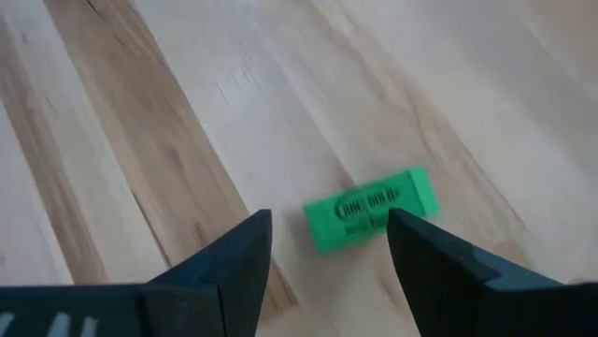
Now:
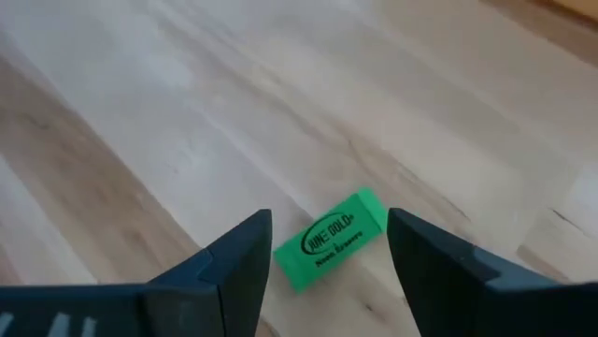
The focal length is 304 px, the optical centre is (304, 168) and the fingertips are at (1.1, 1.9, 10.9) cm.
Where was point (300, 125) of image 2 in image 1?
[366, 78]
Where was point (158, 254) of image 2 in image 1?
[191, 179]
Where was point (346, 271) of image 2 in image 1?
[375, 247]
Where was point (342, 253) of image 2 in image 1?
[376, 227]
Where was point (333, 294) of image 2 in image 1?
[356, 264]
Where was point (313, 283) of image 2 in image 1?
[338, 250]
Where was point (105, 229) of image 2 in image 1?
[144, 138]
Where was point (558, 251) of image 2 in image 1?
out of view
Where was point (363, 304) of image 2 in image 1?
[380, 282]
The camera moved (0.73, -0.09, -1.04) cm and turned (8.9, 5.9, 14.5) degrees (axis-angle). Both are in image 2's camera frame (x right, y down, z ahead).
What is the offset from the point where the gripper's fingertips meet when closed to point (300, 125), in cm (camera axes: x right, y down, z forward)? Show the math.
Match in image 1: (366, 78)
Lens distortion: small
With the camera's turn undone = (366, 78) rotated by (-8.9, -5.9, -14.5) degrees = (315, 120)
Shift in x = 315 − 300 = 15 px
Pixels from centre = 315 − 304 = 11 px
Depth = (focal length × move right − pixels from centre × move ahead) ÷ shift = (304 × 0.73 − 11 × (-1.04)) ÷ 15 = (221.92 − (-11.44)) ÷ 15 = 233.36 ÷ 15 = 15.6 cm
Right of the camera = (x − centre x) × depth ÷ focal length = (300 − 304) × 15.6 ÷ 304 = -0.2 cm
Down from the camera = (y − centre y) × depth ÷ focal length = (125 − 168) × 15.6 ÷ 304 = -2.2 cm
Offset = (right, down, depth) − fingertips = (-0.2, -2.2, 15.6) − (1.1, 1.9, 10.9) = (-1.3, -4.1, 4.7) cm
Would the fingertips close on that exact spot? no
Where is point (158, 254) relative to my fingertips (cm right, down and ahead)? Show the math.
Match in image 1: (191, 179)
Lens distortion: small
With the camera's turn undone = (191, 179) rotated by (-8.9, -5.9, -14.5) degrees = (164, 262)
Shift in y = 262 − 254 = 8 px, too small to triangulate
Depth by eye ≈ 13.8 cm
Right of the camera = (x − centre x) × depth ÷ focal length = (158 − 304) × 13.8 ÷ 304 = -6.6 cm
Down from the camera = (y − centre y) × depth ÷ focal length = (254 − 168) × 13.8 ÷ 304 = 3.9 cm
Offset = (right, down, depth) − fingertips = (-6.6, 3.9, 13.8) − (1.1, 1.9, 10.9) = (-7.7, 2.0, 2.9) cm
Would the fingertips close on that exact spot? no
